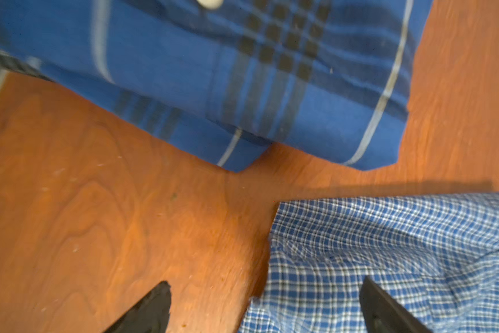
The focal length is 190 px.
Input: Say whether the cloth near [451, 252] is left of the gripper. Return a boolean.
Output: false
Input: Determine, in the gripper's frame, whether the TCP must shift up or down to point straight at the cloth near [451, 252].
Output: down
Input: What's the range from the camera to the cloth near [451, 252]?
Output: 0.163 m
